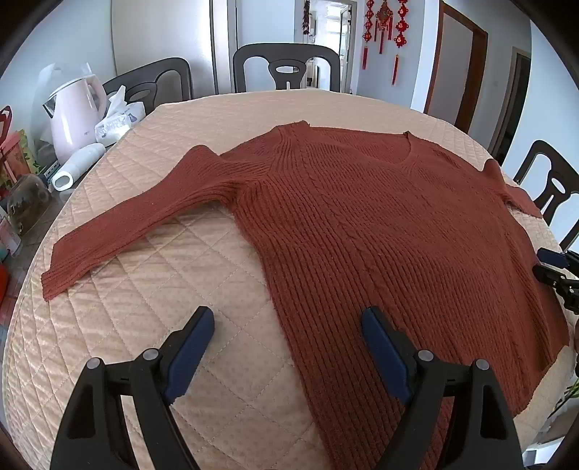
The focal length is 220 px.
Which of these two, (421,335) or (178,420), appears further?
(421,335)

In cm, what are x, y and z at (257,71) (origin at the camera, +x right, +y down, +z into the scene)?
(-10.8, -66.0, 63.5)

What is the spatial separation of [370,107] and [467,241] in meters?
0.448

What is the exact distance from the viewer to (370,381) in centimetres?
9.0

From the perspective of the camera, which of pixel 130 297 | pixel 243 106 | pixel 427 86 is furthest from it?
pixel 427 86

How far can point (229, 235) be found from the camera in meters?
0.159

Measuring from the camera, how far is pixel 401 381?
2.41 inches

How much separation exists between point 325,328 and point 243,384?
5.1cm

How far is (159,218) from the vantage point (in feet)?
0.473

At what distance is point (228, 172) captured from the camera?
0.580 ft

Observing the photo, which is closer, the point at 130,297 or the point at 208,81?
the point at 130,297

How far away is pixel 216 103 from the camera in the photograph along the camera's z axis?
0.432 metres

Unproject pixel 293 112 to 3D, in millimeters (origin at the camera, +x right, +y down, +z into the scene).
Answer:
(13, -256, 363)

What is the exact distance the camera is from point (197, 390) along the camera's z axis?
0.090m

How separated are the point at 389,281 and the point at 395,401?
70 millimetres

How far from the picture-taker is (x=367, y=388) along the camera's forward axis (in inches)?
3.45

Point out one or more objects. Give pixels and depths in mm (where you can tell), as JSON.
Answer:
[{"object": "white roller", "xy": [77, 166]}, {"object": "beige quilted table cover", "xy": [180, 289], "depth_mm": 128}, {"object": "pink kettle", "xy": [75, 115]}, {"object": "rust-red ribbed sweater", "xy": [380, 231], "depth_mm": 150}, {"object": "tissue pack", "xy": [115, 122], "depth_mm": 319}]

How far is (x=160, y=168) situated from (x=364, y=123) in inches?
13.44
